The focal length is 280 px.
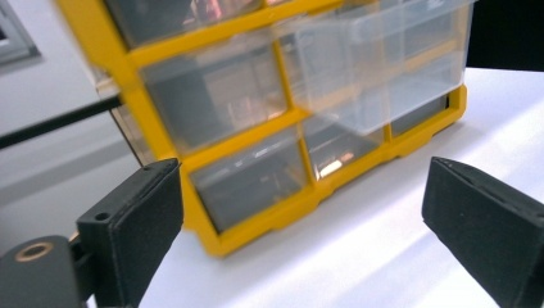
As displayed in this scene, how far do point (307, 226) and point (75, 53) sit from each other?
1224 millimetres

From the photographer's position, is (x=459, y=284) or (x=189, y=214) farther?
(x=189, y=214)

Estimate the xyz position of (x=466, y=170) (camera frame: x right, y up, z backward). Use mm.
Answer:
(57, -5, -81)

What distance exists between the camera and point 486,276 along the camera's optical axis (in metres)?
0.072

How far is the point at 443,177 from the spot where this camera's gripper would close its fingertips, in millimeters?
50

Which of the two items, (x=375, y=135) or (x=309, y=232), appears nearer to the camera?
(x=309, y=232)

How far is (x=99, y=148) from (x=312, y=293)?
128.1 centimetres

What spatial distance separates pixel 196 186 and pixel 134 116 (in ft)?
0.261

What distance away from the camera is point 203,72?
232 millimetres

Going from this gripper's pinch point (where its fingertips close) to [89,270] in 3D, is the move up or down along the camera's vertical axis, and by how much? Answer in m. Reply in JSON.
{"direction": "down", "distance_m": 0.018}

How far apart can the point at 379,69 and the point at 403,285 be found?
16.7cm

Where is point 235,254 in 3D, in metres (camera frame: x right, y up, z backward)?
(-0.038, -0.107, -0.294)

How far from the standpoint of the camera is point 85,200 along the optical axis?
126.0 centimetres

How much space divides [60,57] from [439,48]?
1309mm

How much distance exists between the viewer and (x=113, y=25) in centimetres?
20.0

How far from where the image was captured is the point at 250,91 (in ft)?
0.841

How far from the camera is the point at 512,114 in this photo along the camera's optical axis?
38.0cm

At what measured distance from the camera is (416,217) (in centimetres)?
27.3

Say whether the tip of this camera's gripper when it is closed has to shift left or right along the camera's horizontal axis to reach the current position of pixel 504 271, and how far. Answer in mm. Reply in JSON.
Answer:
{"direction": "right", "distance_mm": 45}

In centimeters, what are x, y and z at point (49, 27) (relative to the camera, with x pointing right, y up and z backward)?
(-82.6, 47.0, -102.6)

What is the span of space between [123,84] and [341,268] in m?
0.233

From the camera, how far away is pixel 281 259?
272 mm

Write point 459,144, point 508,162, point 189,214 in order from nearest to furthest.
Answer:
point 189,214 < point 508,162 < point 459,144

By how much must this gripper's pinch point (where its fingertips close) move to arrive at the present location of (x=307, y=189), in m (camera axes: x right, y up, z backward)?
(0.031, -0.034, -0.206)

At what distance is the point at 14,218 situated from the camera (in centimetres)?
116.2

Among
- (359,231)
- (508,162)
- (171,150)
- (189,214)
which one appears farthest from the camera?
(508,162)

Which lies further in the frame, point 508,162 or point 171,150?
point 508,162
